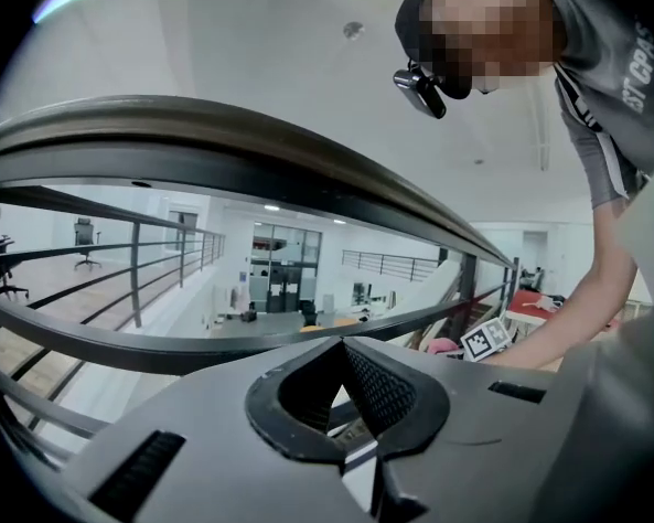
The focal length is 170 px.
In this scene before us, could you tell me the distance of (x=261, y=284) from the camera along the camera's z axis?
800.5 cm

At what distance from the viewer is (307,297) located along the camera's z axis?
924.6cm

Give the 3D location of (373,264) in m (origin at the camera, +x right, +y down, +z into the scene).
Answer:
(2.106, 0.132, 7.385)

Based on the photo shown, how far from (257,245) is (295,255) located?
1971 millimetres

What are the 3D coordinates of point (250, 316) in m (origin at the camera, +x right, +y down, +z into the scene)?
(-3.450, 2.480, 7.090)

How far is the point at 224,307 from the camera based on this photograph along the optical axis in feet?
22.654

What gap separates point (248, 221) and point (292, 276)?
3.538m

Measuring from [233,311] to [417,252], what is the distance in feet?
26.903

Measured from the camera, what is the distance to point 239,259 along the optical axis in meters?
7.113

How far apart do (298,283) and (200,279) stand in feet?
20.765

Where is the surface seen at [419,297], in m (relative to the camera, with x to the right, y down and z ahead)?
(1.841, 0.734, 3.016)

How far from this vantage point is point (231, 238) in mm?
6814

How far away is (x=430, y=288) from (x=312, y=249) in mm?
6766

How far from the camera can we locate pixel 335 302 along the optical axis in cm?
980.6

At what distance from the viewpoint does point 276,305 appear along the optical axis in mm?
8468

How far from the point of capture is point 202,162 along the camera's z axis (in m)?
0.151

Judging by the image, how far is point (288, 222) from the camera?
8.033 m
